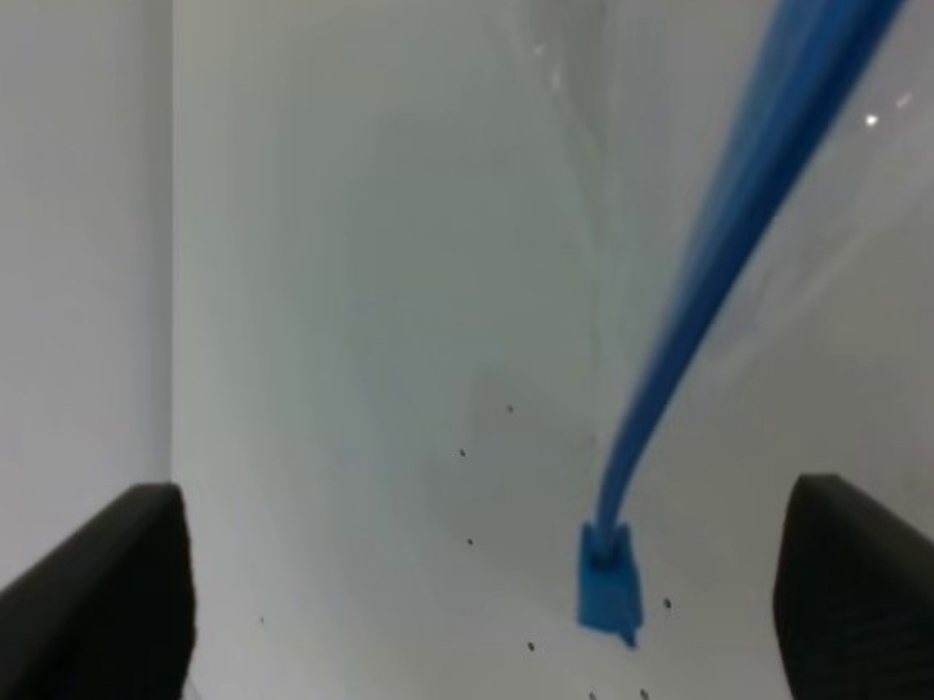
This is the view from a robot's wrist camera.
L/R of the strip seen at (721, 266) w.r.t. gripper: right
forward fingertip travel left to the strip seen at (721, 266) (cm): 8.7
